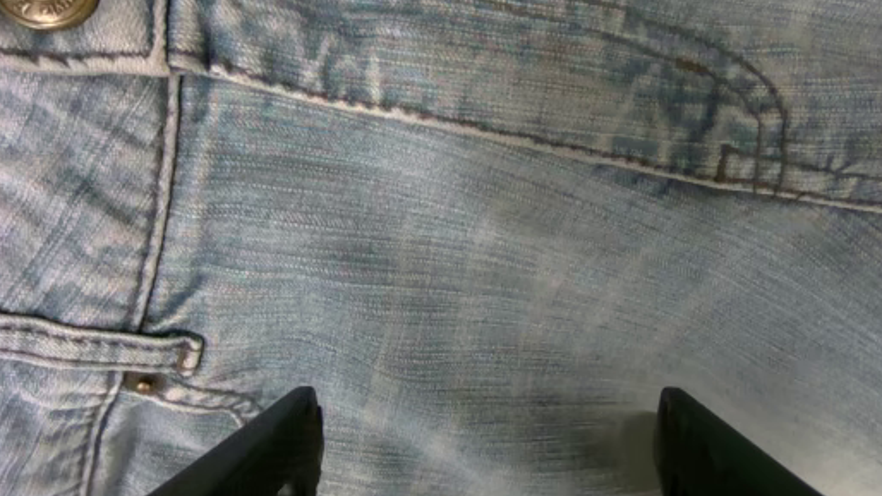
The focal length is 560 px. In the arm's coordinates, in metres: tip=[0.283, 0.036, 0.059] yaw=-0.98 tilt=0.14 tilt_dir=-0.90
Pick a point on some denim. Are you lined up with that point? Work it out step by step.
Denim: pixel (483, 167)
Spot straight below the gripper: (446, 182)
Error right in the picture ≈ 0.013 m
Error up in the picture ≈ 0.005 m
Picture right, in the arm's axes = (cos(yaw), sin(yaw)) = (cos(-0.98), sin(-0.98)) = (0.557, -0.830)
Picture up, in the arm's axes = (-sin(yaw), cos(yaw)) = (0.830, 0.557)
Move = error right × picture right + error up × picture up = 0.013 × (0.557, -0.830) + 0.005 × (0.830, 0.557) = (0.011, -0.008) m
Target = tip + move = (0.283, 0.036) + (0.011, -0.008) = (0.294, 0.028) m
Length of the move = √(0.011² + (-0.008)²) = 0.014 m
Lined up (within 0.02 m)? 0.014 < 0.02, so yes
